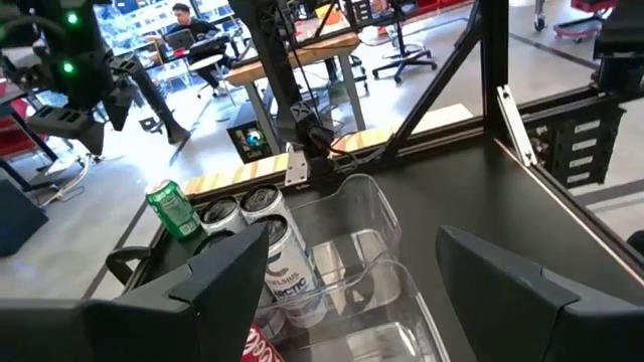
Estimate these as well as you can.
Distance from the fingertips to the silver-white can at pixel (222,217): 34.3 cm.
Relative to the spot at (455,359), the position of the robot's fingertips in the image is higher.
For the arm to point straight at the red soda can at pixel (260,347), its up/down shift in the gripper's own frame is 21.1 cm down.
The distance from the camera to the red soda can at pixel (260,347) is 32.6 cm.
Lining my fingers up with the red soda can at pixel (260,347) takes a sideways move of 7.6 cm left.
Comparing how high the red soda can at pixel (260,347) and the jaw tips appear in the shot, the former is lower.
